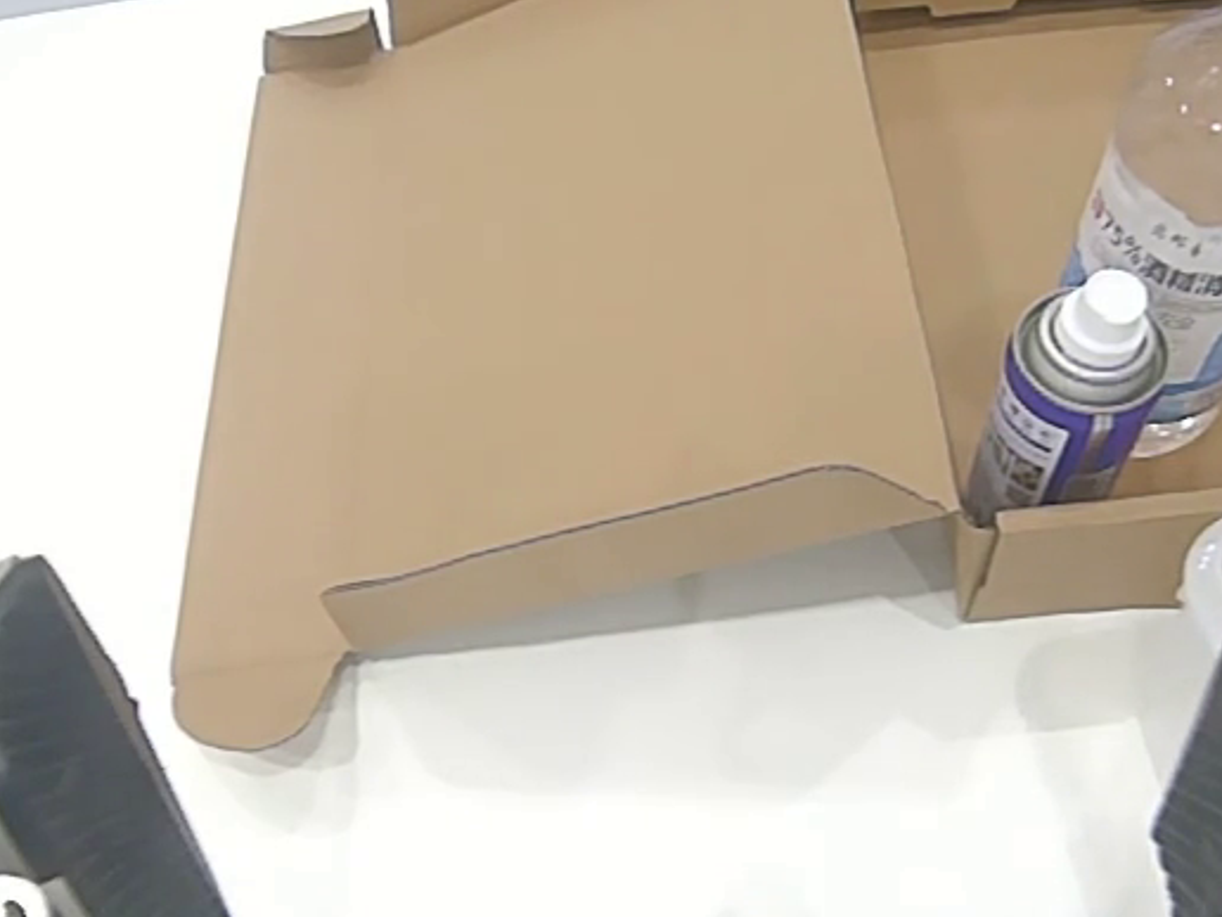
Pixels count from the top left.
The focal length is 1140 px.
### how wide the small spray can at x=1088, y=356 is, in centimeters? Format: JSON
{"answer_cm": 4.0}

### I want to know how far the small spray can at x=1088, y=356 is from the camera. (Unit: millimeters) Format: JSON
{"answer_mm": 303}

